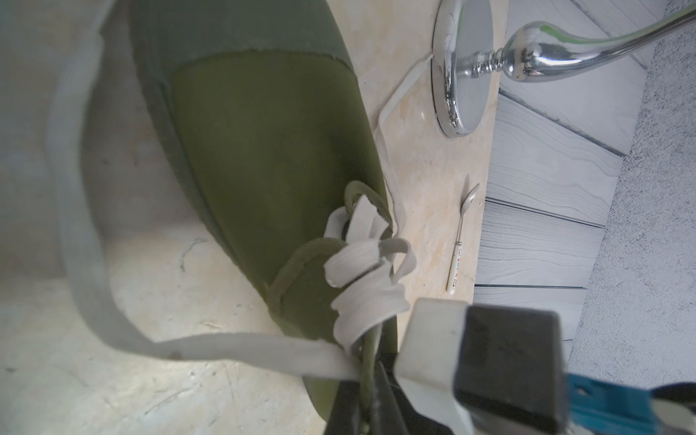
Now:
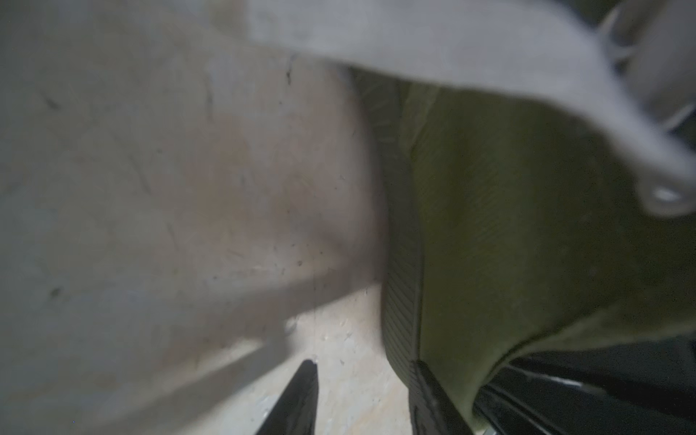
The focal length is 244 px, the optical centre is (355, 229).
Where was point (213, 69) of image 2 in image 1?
[123, 294]
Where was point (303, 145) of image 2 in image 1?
[202, 301]
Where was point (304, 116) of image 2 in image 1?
[200, 284]
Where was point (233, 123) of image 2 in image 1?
[144, 316]
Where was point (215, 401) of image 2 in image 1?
out of view
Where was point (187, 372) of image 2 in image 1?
out of view
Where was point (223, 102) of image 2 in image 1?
[134, 308]
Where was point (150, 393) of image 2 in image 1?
out of view
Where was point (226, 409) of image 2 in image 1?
out of view
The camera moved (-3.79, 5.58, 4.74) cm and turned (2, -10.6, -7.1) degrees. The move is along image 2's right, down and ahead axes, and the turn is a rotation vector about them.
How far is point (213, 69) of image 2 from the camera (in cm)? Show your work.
Same point in image 1: (123, 294)
Lens distortion: small, but non-square pixels can throw off triangulation
Depth ~ 6.3 cm
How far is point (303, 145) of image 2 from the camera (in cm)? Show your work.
Same point in image 1: (202, 301)
Lens distortion: small
With the camera's turn undone = (202, 301) rotated by (-2, 10.6, 7.1) degrees = (251, 288)
Parallax in y = 288 - 145 = 143 px
Pixels from centre = 288 - 229 = 59 px
Depth = (focal length * move down - pixels from centre * move ahead) / parallax = (244 * 5.58 - 59 * 4.74) / 143 = (1361.52 - 279.66) / 143 = 1081.86 / 143 = 7.6 cm
